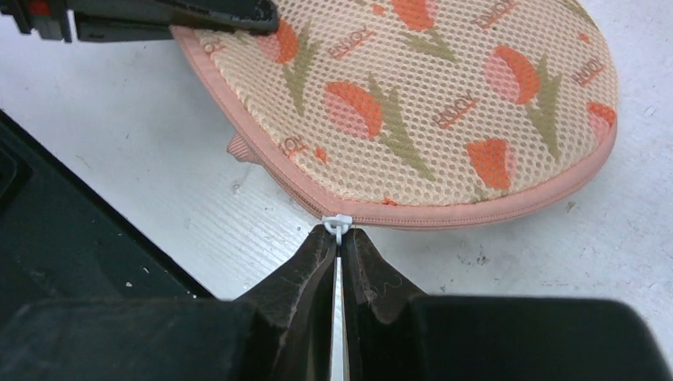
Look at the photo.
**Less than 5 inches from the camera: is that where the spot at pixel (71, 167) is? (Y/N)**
N

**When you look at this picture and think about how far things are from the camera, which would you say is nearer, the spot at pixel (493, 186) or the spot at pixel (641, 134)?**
The spot at pixel (493, 186)

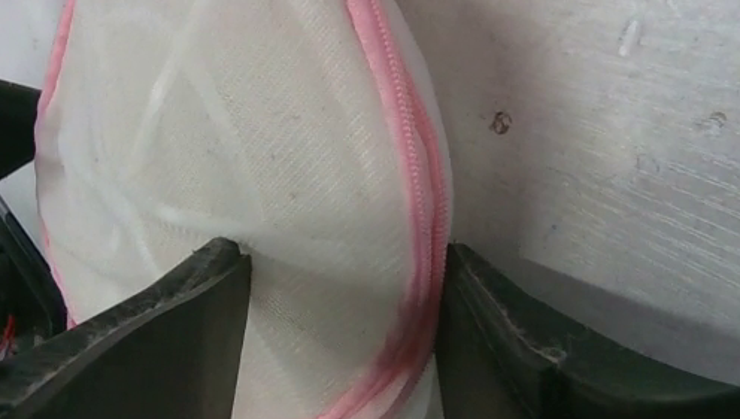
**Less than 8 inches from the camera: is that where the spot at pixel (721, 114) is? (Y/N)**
Y

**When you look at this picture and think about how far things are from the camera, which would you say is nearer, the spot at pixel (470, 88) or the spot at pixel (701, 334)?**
The spot at pixel (701, 334)

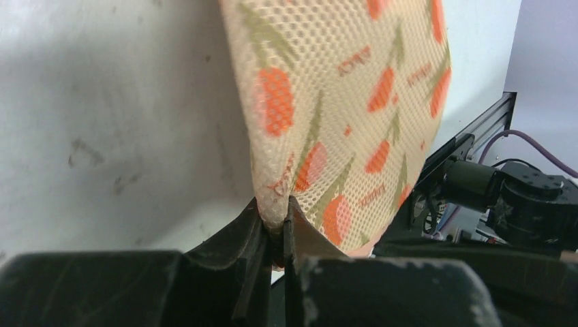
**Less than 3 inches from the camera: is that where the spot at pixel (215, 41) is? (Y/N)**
N

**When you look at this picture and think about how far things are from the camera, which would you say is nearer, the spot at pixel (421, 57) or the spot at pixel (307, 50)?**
The spot at pixel (307, 50)

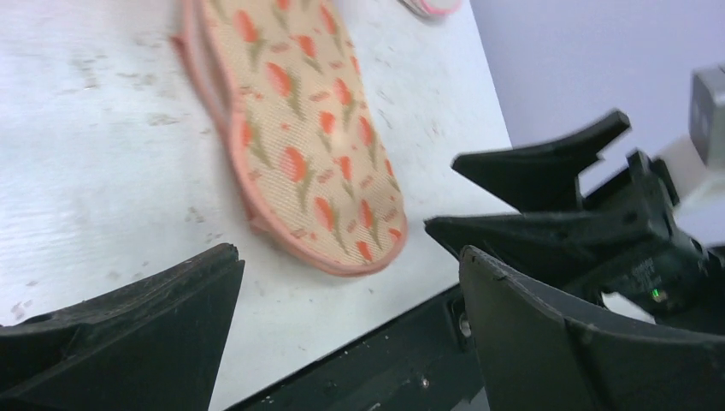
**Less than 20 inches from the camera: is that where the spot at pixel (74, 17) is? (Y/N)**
Y

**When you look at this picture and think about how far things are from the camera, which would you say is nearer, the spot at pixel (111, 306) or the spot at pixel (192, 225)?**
The spot at pixel (111, 306)

